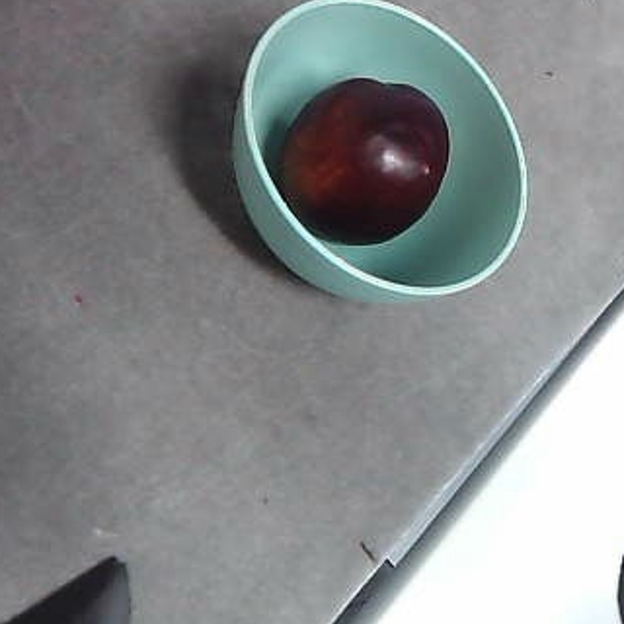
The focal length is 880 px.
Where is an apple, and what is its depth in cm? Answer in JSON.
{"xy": [365, 158], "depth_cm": 31.9}
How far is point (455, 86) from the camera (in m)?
0.37
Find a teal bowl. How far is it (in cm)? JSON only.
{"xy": [330, 41], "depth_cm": 35.3}
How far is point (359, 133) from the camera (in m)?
0.32
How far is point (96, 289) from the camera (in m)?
0.31
